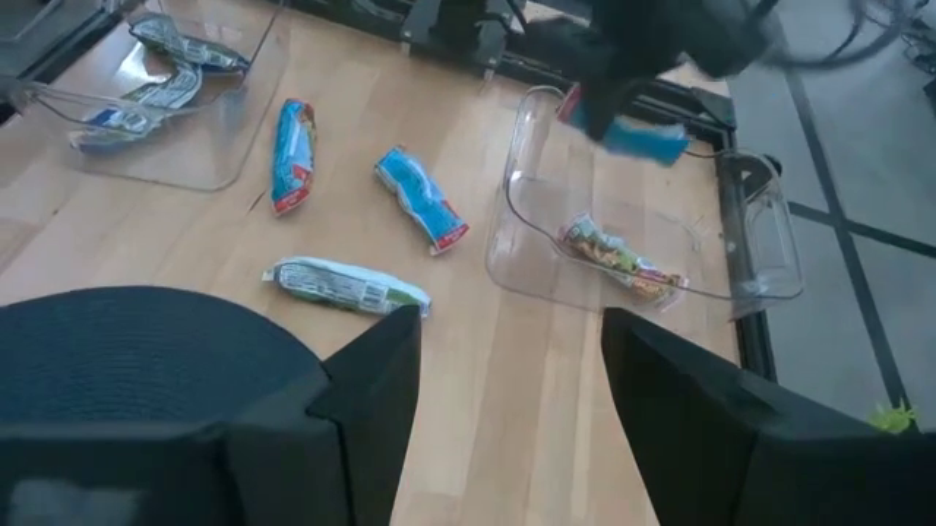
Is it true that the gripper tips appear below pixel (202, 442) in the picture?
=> no
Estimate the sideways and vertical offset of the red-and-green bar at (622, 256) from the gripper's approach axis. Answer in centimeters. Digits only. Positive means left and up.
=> (-14.3, -10.4)
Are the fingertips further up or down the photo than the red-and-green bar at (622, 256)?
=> down
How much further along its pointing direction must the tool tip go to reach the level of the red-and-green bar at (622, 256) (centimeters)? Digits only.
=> 34.5
